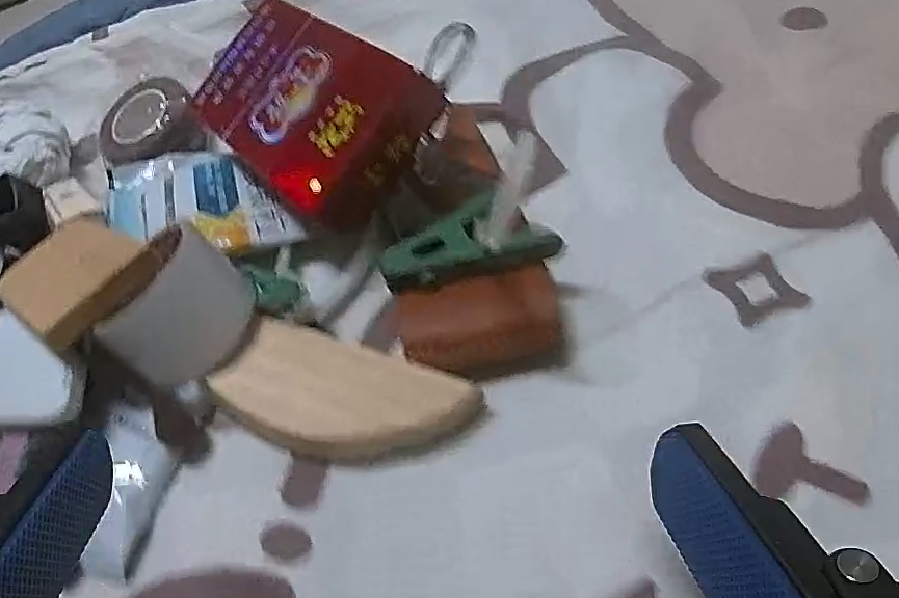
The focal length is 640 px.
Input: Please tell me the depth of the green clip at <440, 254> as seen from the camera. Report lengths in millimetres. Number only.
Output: 181
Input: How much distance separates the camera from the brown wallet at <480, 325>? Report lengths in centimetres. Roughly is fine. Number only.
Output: 17
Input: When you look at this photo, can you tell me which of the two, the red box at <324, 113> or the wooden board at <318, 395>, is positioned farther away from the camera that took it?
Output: red box
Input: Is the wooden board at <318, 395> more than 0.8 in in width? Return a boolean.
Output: True
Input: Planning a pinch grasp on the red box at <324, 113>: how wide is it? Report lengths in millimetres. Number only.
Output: 55
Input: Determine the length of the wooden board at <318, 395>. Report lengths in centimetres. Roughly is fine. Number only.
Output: 6
